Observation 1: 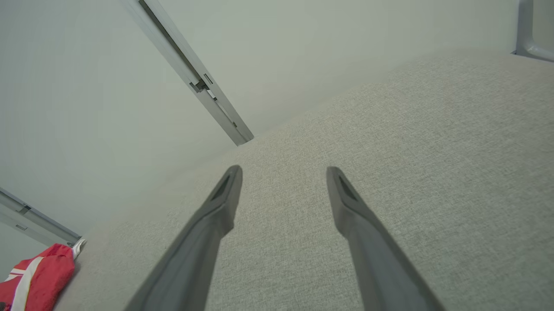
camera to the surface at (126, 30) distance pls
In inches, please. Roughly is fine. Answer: 23 inches.
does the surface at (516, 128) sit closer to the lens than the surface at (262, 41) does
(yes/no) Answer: Yes.
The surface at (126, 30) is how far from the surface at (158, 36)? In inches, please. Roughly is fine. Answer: 4 inches.
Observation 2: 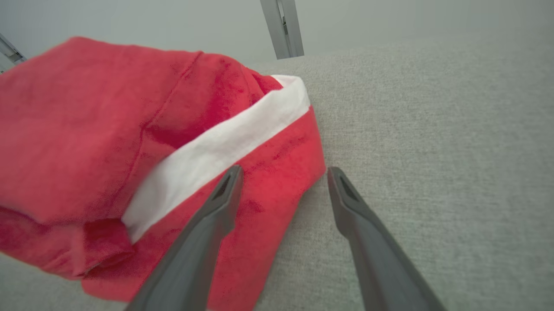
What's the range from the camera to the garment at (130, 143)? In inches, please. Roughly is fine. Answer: 3 inches.
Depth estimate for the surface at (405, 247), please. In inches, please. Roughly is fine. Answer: 4 inches.
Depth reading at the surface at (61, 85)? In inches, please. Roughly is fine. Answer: 3 inches.
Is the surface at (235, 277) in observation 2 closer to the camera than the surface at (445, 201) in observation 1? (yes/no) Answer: Yes.
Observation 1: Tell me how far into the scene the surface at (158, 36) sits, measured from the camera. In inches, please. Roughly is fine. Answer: 23 inches.
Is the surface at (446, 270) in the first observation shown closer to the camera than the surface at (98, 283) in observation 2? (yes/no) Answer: No.
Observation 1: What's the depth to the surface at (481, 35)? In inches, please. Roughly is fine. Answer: 24 inches.
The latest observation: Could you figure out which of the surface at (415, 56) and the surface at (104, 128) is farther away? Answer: The surface at (415, 56).
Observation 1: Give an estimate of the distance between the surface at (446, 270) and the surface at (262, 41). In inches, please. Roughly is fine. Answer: 25 inches.
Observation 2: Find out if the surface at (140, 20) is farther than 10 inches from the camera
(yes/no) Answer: Yes.
